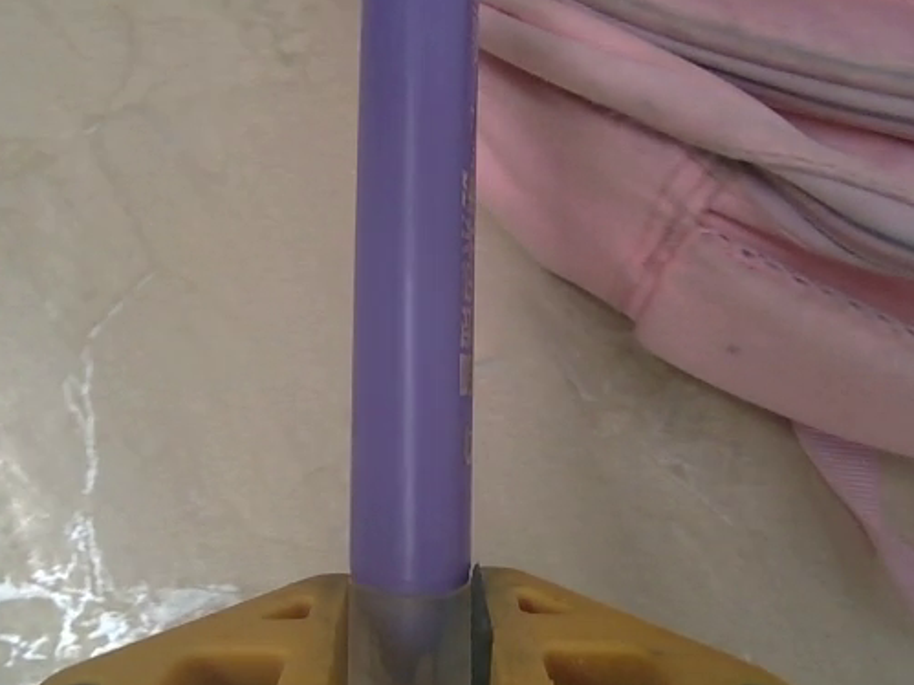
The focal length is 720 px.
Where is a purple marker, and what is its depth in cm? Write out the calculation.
Location: (418, 61)
Opposite edges: (356, 251), (471, 253)
Apparent size = sqrt((471 - 356)^2 + (253 - 251)^2) = 115 px
Actual size: about 1.4 cm
Distance = focal length * actual size / apparent size = 720 * 1.4 / 115 = 8.8 cm
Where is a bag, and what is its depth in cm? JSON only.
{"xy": [768, 176], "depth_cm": 13.0}
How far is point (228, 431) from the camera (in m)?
0.172
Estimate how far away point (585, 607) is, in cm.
8.0
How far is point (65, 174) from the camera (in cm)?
18.6
